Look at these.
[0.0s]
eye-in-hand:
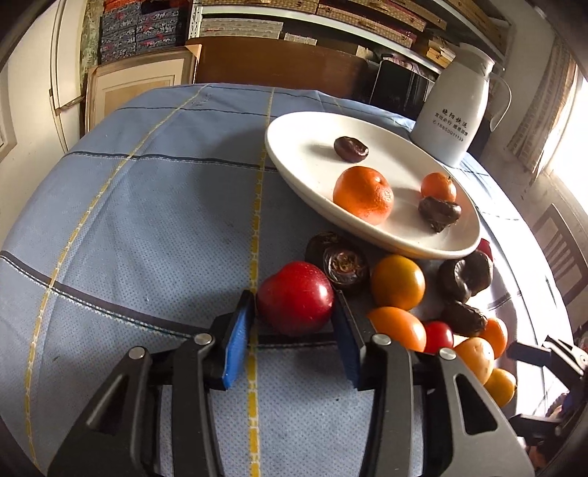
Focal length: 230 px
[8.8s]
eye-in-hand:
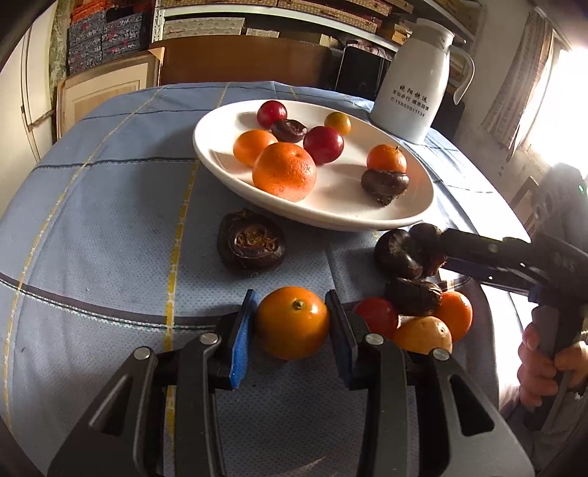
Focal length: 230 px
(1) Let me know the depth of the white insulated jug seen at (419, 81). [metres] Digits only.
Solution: 0.306
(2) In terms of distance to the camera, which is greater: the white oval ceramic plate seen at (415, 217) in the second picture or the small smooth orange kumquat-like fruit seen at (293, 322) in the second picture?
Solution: white oval ceramic plate
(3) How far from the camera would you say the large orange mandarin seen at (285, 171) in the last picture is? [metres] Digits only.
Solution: 0.142
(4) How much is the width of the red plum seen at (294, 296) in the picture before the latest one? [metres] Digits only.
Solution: 0.036
